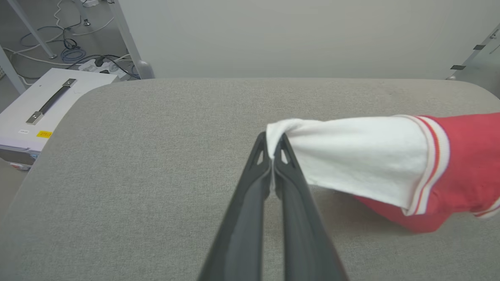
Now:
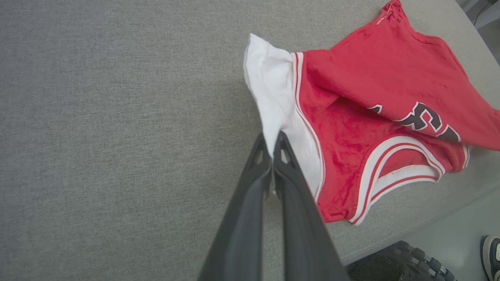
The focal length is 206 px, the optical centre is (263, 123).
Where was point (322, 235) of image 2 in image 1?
on the gripper
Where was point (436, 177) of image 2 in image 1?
out of view
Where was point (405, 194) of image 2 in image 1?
out of view
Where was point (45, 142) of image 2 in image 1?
[187, 247]
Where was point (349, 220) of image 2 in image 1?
out of view
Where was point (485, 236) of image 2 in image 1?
out of view
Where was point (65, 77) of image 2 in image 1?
[200, 198]
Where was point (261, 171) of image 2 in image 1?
on the gripper
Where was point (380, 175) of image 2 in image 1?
out of view
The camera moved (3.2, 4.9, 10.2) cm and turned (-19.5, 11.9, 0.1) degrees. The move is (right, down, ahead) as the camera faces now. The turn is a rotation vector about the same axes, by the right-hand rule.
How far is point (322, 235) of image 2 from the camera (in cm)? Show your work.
In image 1: it moves with the camera, so can't triangulate
Estimated depth ~ 5.8 cm
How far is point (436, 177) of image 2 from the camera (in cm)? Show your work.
In image 1: out of view, so can't triangulate
Estimated depth ~ 27.2 cm
